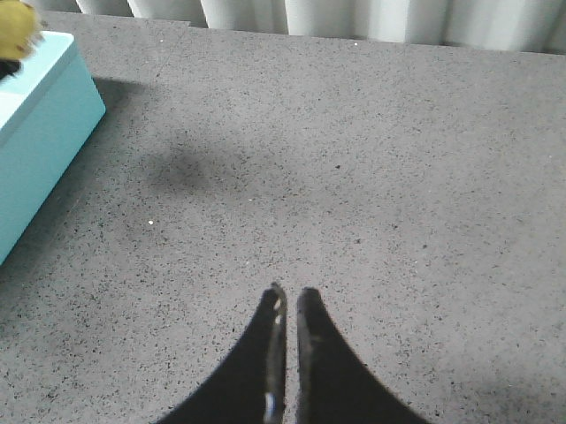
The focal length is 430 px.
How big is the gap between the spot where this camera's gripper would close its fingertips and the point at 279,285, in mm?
277

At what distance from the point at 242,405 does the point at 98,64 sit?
2.089 feet

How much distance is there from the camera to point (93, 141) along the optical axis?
521mm

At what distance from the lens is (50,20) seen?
2.246 ft

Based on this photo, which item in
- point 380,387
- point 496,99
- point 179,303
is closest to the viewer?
point 380,387

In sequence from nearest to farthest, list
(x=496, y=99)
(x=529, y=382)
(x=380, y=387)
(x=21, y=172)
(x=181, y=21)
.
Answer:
(x=380, y=387)
(x=529, y=382)
(x=21, y=172)
(x=496, y=99)
(x=181, y=21)

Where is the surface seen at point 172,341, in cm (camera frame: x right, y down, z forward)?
(-9.8, 11.9, 37.3)

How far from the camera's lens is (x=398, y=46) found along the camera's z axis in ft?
1.82

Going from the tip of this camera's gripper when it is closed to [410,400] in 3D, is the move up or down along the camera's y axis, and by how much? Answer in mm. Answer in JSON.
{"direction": "down", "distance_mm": 117}

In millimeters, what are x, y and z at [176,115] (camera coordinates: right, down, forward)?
(-135, -107, 533)

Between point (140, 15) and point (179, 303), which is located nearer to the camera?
point (179, 303)

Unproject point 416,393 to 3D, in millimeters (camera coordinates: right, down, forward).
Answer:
(98, 144, 330)

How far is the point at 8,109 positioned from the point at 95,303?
31.7 cm

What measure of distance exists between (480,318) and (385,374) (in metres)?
0.09

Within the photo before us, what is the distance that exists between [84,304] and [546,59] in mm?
566

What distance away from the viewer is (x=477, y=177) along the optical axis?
0.43 m

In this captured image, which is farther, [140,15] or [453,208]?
[140,15]

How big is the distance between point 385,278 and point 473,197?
123 mm

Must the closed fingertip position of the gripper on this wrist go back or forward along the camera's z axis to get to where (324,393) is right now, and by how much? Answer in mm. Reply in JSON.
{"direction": "back", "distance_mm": 49}

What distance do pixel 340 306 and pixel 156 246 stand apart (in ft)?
0.62

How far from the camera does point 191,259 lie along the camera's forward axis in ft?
1.37

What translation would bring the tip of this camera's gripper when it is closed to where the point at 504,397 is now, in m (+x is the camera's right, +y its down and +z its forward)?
(0.160, 0.112, 0.205)

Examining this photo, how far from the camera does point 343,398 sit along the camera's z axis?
6.7 cm

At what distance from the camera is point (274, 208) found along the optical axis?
1.438 ft

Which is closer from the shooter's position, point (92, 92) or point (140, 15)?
point (92, 92)

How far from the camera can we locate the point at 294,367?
9.4 cm

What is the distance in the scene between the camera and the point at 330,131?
1.604 ft
